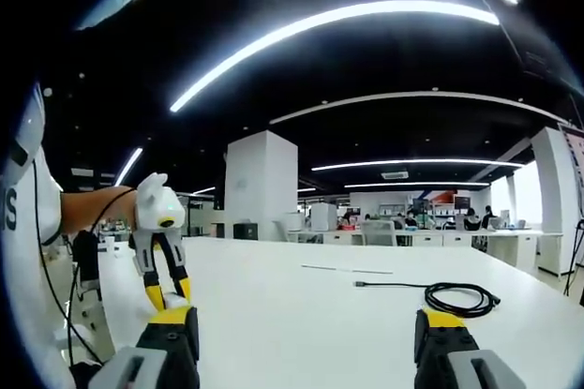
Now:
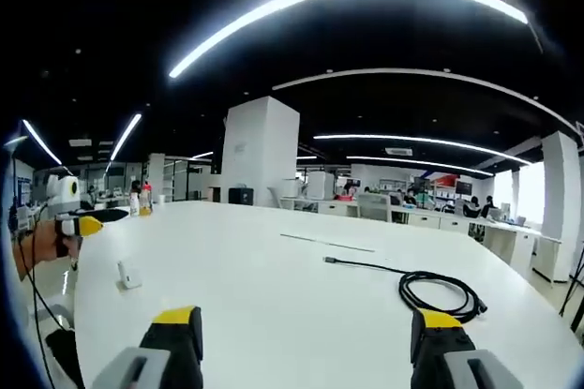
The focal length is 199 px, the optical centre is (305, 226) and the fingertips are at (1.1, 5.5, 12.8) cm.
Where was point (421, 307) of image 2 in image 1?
[446, 310]
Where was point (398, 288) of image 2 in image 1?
[425, 299]
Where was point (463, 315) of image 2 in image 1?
[481, 309]
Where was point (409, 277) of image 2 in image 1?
[430, 290]
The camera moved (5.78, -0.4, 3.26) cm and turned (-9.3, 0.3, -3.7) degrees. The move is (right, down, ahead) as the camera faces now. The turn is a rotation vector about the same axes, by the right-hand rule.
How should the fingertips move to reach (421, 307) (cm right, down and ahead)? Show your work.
Same point in image 1: (446, 310)
Lens distortion: too large to triangulate
Depth by eye ≈ 22.2 cm
Right of the camera ≈ 15.8 cm
Down from the camera ≈ 11.2 cm
From the fingertips = (right, down, depth) − fingertips = (15.8, 11.2, 22.2) − (1.1, 5.5, 12.8) = (14.7, 5.7, 9.4) cm
If I closed now, would that point be between the fingertips? no
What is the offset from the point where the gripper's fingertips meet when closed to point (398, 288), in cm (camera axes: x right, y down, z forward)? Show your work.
Same point in image 1: (425, 299)
Lens distortion: too large to triangulate
Depth by eye ≈ 27.9 cm
Right of the camera ≈ 14.7 cm
Down from the camera ≈ 9.8 cm
From the fingertips = (right, down, depth) − fingertips = (14.7, 9.8, 27.9) − (1.1, 5.5, 12.8) = (13.6, 4.3, 15.1) cm
If I closed now, would that point be between the fingertips? no
